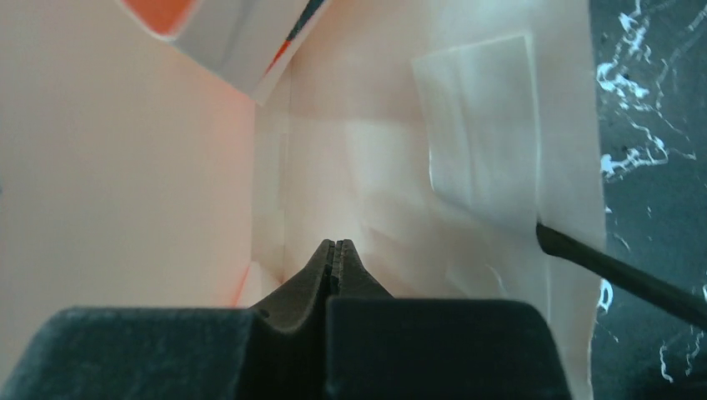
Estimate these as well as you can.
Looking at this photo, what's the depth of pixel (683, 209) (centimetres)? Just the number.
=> 22.2
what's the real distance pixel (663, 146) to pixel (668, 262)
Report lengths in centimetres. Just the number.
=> 7.5
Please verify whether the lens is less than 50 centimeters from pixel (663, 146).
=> Yes.
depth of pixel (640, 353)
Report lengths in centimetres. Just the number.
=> 24.7
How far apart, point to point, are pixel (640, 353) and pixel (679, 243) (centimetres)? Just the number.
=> 8.2
